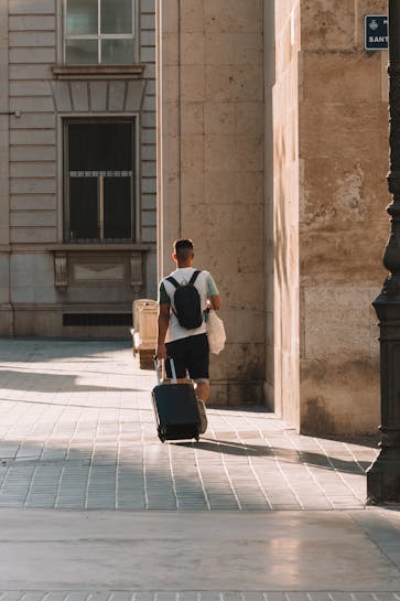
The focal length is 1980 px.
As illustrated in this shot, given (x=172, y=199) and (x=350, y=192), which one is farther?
(x=172, y=199)

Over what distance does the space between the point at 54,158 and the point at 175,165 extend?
79.8ft

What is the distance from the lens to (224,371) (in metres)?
21.4

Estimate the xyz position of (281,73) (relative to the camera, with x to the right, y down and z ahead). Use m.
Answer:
(0.77, -2.14, 18.65)

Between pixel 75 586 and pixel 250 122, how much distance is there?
13.6m

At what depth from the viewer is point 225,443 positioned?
16.3m

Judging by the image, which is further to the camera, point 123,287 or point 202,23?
point 123,287

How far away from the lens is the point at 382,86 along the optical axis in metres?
16.2

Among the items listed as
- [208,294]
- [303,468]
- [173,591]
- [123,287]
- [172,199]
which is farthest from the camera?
[123,287]

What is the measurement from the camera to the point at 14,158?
45990mm

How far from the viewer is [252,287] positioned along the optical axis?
2165 cm

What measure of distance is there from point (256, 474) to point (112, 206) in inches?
1311

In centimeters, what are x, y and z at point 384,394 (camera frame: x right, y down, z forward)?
(114, 58, 1234)

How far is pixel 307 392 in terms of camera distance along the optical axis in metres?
16.2

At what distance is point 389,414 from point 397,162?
5.18 feet

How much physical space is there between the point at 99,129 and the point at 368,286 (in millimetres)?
31417

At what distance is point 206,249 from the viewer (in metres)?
21.9

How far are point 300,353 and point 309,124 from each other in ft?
6.11

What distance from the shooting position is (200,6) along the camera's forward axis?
72.7 feet

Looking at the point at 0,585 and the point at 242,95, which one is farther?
the point at 242,95

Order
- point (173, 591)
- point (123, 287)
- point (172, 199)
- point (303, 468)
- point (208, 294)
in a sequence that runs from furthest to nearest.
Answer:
point (123, 287) → point (172, 199) → point (208, 294) → point (303, 468) → point (173, 591)

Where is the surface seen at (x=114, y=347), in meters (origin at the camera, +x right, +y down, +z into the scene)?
(-1.77, 0.97, 40.71)

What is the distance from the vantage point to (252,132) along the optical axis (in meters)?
22.1
